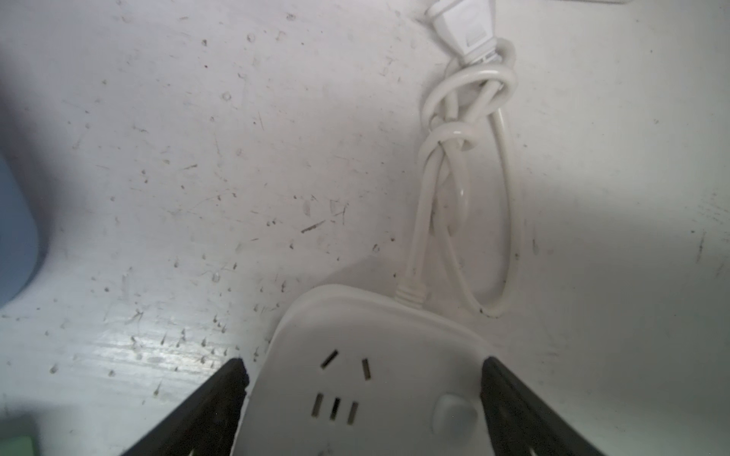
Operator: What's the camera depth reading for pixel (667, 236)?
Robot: ~16.0 cm.
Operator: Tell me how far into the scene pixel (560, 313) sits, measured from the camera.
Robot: ~14.2 cm.
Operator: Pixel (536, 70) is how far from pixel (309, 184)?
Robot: ~14.5 cm.
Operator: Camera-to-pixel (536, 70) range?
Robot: ~14.9 cm.
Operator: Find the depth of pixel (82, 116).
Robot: ~10.4 cm.
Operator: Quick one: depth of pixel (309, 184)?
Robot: ~12.0 cm.
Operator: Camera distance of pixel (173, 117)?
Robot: ~11.0 cm.
